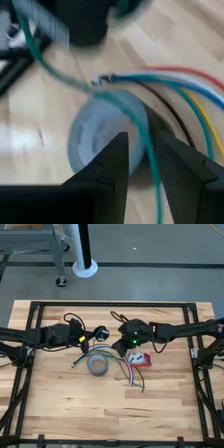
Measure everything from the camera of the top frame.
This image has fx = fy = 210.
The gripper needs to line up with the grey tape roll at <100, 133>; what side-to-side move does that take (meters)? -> Left 0.039 m.
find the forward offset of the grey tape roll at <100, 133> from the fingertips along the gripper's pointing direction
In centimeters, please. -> 14.5 cm.
